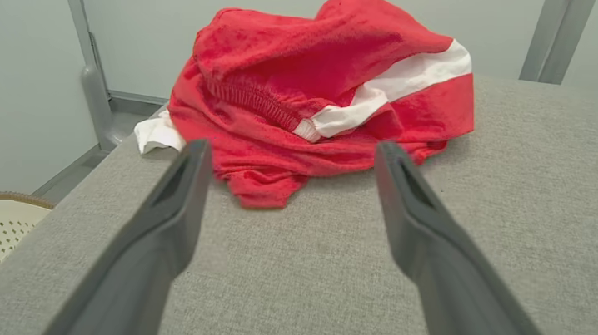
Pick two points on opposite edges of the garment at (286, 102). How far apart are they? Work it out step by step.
Physical size ≈ 29.9 cm
Edges: (134, 130), (472, 68)
Apparent size = √((472 − 134)² + (130 − 68)²) = 344 px
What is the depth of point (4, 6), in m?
0.594
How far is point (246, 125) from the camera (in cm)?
29.5
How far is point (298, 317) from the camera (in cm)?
23.0
